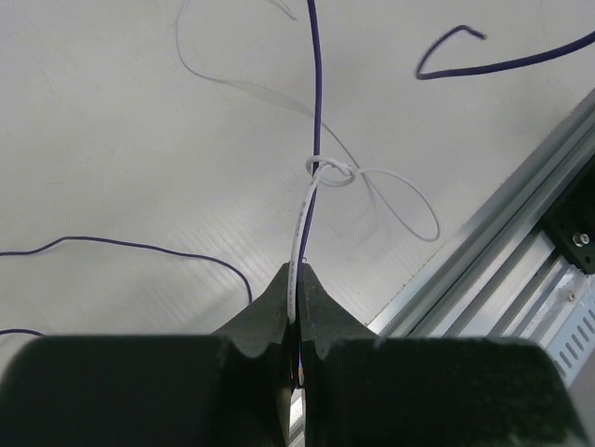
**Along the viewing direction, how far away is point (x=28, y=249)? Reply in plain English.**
In camera coordinates, point (x=28, y=249) has a depth of 8.5in.

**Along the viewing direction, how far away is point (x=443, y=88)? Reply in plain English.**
In camera coordinates, point (x=443, y=88) has a depth of 13.1in.

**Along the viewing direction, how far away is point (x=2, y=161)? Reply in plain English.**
In camera coordinates, point (x=2, y=161) has a depth of 8.6in.

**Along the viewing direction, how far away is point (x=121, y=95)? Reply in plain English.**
In camera coordinates, point (x=121, y=95) has a depth of 9.7in.

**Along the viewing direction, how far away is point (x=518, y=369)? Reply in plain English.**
In camera coordinates, point (x=518, y=369) has a depth of 1.3in.

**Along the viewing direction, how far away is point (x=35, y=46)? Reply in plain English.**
In camera coordinates, point (x=35, y=46) has a depth of 9.3in.

